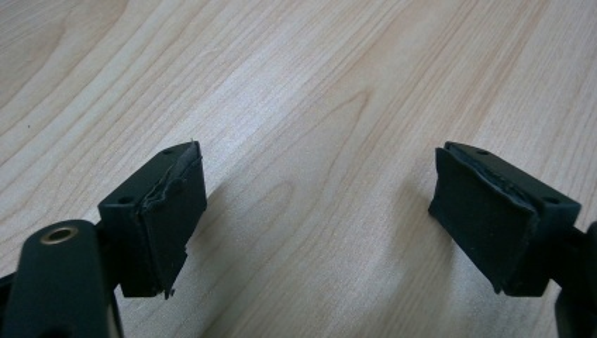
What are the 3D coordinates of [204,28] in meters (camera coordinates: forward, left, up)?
(0.135, 0.042, 0.062)

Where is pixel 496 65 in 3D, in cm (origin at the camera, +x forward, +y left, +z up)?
(12.7, -8.3, 4.3)

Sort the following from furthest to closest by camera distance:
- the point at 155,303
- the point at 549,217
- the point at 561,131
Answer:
the point at 561,131 → the point at 155,303 → the point at 549,217

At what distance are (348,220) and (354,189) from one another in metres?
0.011

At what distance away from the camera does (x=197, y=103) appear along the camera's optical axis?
118 millimetres

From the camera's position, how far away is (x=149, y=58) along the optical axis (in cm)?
12.8

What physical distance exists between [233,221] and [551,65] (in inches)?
5.65

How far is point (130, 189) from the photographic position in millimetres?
67

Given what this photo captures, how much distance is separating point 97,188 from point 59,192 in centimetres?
1.3

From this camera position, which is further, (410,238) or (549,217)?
(410,238)

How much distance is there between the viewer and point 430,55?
12.9cm

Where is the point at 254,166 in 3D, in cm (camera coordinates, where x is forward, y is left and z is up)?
(10.7, 1.6, 0.1)

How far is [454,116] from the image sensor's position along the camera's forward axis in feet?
0.382

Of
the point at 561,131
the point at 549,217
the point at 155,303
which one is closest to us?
the point at 549,217

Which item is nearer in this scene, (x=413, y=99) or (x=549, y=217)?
(x=549, y=217)

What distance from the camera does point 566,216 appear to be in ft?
0.199

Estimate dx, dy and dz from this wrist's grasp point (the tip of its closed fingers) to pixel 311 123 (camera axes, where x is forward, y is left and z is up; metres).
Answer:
(0.003, 0.005, 0.019)

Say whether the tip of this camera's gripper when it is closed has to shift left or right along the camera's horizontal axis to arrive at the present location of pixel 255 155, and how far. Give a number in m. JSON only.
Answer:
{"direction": "left", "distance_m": 0.025}

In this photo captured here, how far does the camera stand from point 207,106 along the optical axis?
11.8cm

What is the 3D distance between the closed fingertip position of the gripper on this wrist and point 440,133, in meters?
0.045

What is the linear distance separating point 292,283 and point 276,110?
0.206ft

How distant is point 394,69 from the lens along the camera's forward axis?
126 millimetres

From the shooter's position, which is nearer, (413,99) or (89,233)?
(89,233)

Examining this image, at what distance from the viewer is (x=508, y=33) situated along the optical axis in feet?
0.442

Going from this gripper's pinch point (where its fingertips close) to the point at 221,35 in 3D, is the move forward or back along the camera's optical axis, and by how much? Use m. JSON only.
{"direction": "forward", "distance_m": 0.022}

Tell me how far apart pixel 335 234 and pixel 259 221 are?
25mm

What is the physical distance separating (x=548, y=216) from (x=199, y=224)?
0.299ft
